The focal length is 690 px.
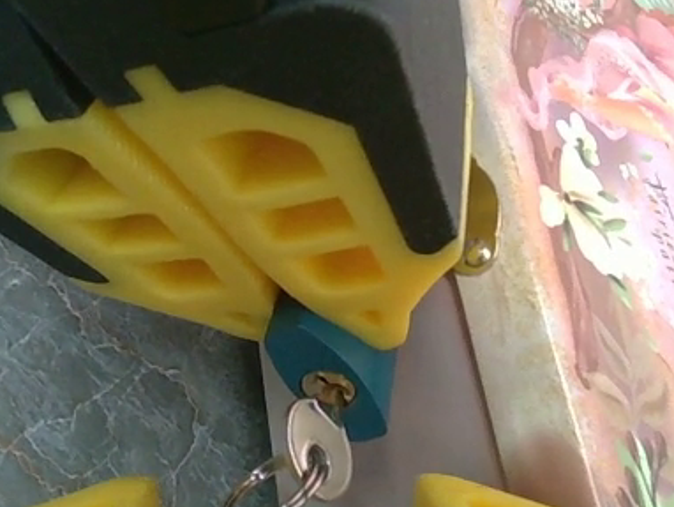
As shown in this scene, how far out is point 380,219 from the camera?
0.072 metres

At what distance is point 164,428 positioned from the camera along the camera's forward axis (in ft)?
0.543

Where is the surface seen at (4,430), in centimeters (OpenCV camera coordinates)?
(-7.2, 3.8, 14.5)

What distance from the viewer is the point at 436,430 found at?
0.122 meters

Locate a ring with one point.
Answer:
[258,500]

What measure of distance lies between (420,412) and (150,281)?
0.190ft

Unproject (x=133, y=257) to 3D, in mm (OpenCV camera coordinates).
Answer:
(-25, 0, 83)

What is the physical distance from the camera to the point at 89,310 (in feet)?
0.542

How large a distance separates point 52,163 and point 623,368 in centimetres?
10.0

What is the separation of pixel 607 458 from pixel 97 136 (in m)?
0.091

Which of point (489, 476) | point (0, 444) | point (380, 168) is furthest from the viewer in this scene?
point (0, 444)

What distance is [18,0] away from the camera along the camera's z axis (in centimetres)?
4.6

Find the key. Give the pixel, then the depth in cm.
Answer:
(318, 451), 10.1 cm

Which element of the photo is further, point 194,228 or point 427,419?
point 427,419

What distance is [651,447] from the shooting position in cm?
12.0

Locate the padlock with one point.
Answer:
[336,363]

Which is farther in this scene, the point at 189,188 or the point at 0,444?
the point at 0,444

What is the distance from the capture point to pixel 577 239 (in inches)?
5.19

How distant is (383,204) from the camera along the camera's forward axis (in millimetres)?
69

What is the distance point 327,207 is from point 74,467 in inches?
4.30
